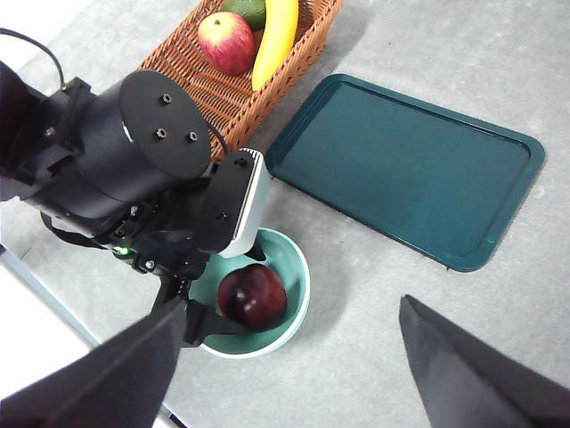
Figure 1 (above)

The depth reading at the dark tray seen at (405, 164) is forty-four centimetres.
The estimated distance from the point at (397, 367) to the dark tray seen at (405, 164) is twenty-one centimetres.
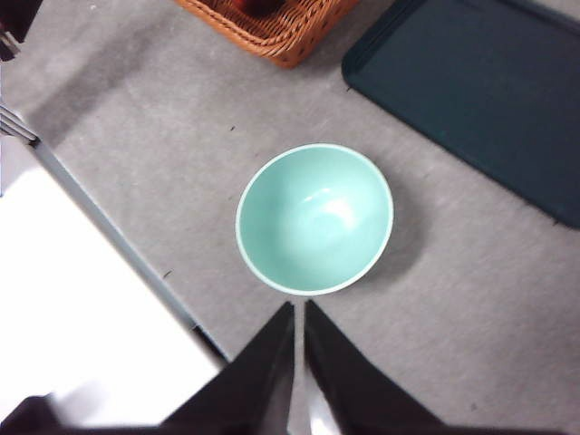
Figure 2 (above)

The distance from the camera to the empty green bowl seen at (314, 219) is thirty-six centimetres.
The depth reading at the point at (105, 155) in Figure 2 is forty-four centimetres.
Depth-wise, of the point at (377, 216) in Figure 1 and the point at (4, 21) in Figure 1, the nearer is the point at (377, 216) in Figure 1.
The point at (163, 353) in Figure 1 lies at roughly ten centimetres from the camera.
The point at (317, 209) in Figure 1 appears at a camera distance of forty-four centimetres.
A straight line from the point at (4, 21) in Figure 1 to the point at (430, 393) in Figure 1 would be eighty-eight centimetres long.
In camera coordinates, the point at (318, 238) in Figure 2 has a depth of thirty-five centimetres.
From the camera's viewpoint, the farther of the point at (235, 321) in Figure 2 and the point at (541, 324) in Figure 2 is the point at (235, 321) in Figure 2.
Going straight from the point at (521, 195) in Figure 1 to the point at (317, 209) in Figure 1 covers twenty centimetres.
